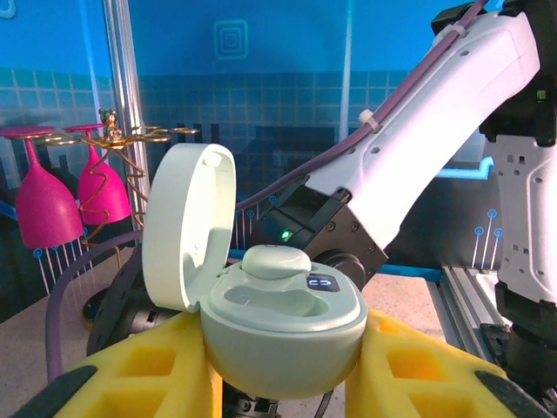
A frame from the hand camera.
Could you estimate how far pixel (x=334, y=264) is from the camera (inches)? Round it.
Around 7 in.
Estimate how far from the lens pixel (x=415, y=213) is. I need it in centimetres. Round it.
72 cm or so.
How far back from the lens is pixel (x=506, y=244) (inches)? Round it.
Around 15 in.
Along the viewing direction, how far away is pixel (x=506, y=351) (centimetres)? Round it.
I'd say 44 cm.
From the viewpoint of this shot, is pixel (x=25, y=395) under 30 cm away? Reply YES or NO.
NO.
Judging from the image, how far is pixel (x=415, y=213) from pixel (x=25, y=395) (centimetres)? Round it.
It comes to 71 cm.
